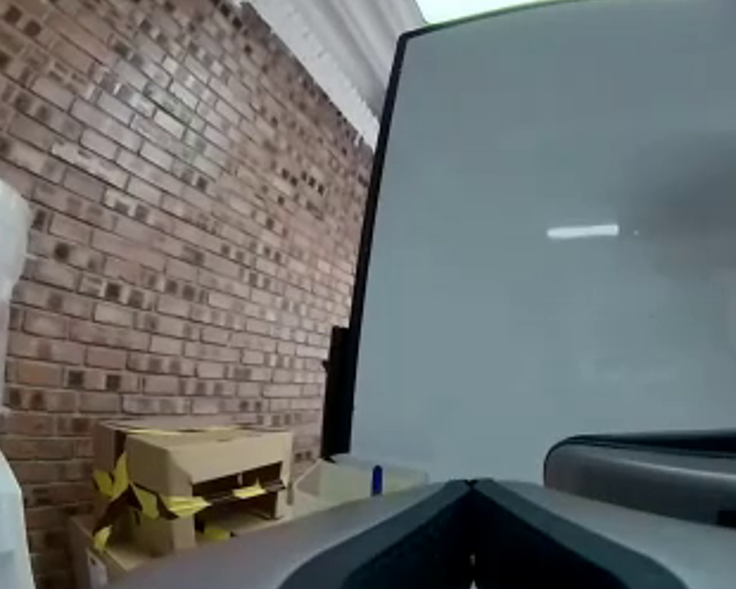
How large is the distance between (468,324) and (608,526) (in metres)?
0.360

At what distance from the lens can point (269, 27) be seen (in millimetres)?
1417

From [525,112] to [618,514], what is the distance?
0.510 m

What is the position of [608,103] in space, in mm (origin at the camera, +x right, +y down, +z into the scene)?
(302, -263, 372)

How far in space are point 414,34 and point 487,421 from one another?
694 mm

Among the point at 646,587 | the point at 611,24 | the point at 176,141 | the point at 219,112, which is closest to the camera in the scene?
the point at 646,587

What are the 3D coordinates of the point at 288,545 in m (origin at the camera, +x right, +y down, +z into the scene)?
(-0.019, 0.052, 0.067)

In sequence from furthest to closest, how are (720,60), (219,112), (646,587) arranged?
(219,112) > (720,60) > (646,587)

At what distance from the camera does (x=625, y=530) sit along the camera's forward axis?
0.053 metres

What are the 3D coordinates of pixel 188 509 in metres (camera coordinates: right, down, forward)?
(-0.362, 0.398, 0.620)

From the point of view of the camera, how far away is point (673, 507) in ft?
0.178

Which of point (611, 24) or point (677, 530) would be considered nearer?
point (677, 530)

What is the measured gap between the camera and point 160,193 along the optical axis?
109.1 centimetres

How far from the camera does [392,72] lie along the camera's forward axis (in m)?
0.610

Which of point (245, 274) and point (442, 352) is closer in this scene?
point (442, 352)

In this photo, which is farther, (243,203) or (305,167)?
(305,167)

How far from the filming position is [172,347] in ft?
3.663

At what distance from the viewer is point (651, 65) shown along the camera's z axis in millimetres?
348

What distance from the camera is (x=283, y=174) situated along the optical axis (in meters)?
1.579

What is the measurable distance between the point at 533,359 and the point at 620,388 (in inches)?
3.92

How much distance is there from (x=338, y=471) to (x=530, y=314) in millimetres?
277

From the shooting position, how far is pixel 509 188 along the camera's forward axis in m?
0.423

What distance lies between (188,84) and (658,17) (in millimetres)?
1330
